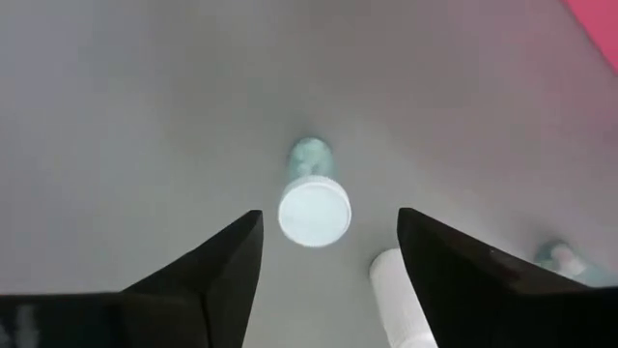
Q1. teleop check: sideways distance from claw to the white cap near (x=314, y=210)? Use a full sentence.
A1. In the left-right direction, the white cap near (x=314, y=210) is displaced from the claw by 0.8 cm left.

Q2. side-to-side offset of the white bottle near (x=396, y=291) from fingertips
Use a full sentence.
A2. In the left-right direction, the white bottle near (x=396, y=291) is displaced from the claw by 3.7 cm right.

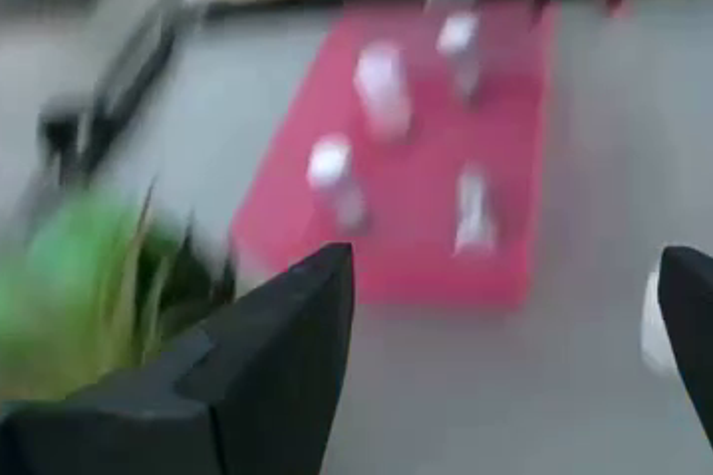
Q3. teleop check: sideways distance from claw to the pink-red bin near (x=406, y=193)? Use a full sentence.
A3. In the left-right direction, the pink-red bin near (x=406, y=193) is displaced from the claw by 4.5 cm left.

